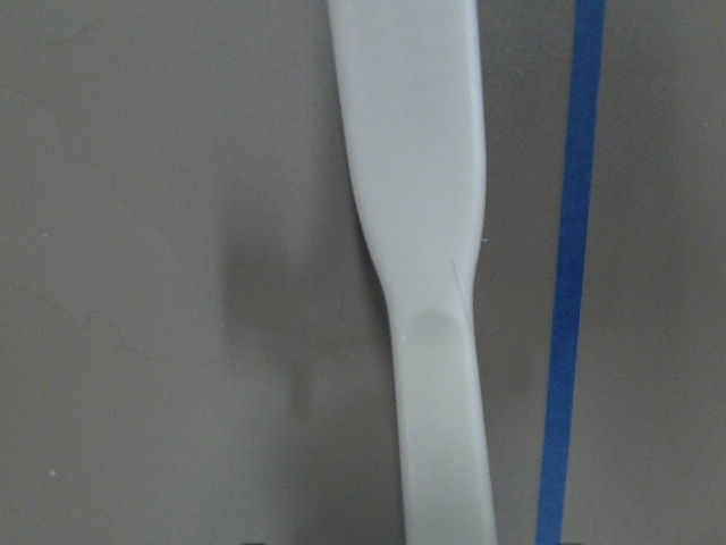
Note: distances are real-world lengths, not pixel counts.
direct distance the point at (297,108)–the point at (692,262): 15.7 cm
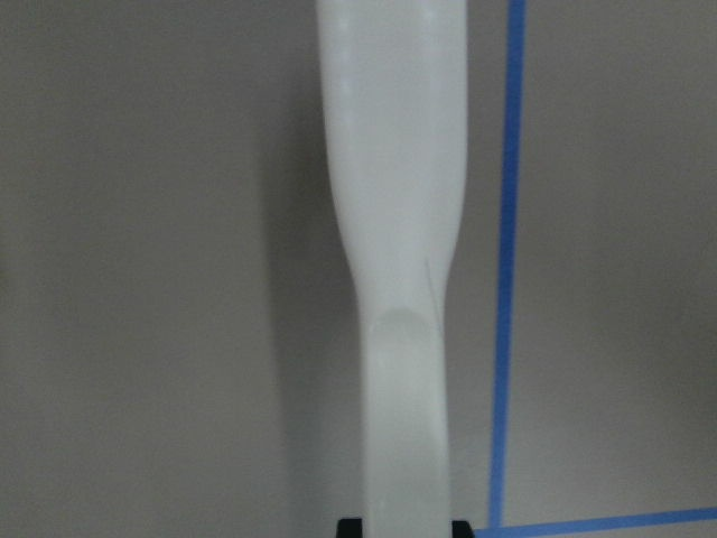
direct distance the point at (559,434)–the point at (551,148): 19.2 cm
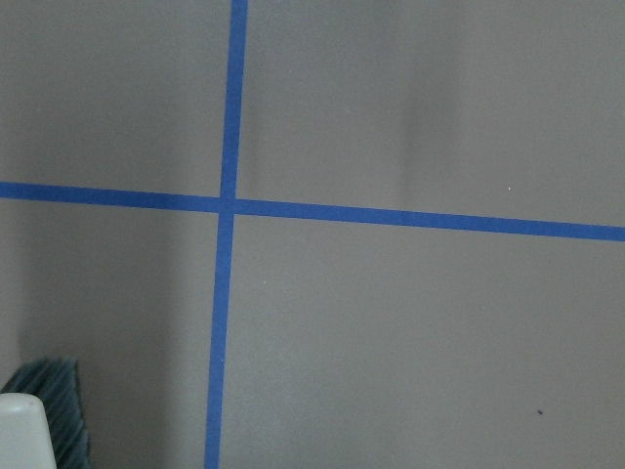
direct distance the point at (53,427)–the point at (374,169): 25.2 cm
